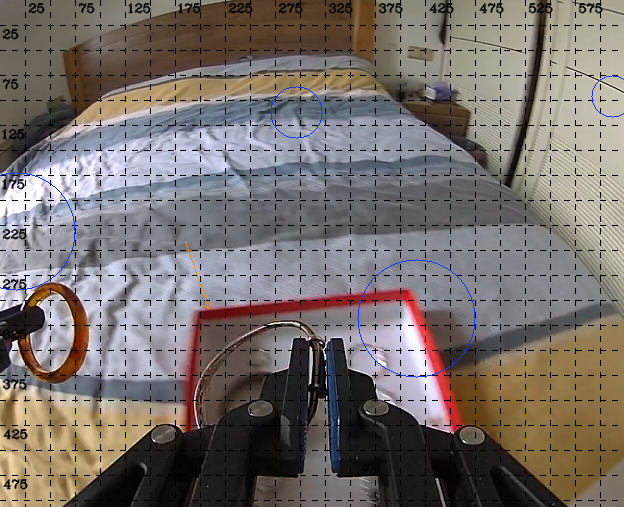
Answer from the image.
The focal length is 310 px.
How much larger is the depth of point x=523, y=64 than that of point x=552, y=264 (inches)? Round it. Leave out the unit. 23
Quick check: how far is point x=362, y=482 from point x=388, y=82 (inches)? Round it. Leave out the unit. 78
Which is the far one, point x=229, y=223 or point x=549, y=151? point x=549, y=151
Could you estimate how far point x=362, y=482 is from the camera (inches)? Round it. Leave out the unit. 7
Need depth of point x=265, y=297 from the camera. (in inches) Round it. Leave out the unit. 13
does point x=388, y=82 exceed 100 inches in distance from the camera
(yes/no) no
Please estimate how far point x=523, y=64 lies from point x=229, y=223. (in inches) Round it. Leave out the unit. 56
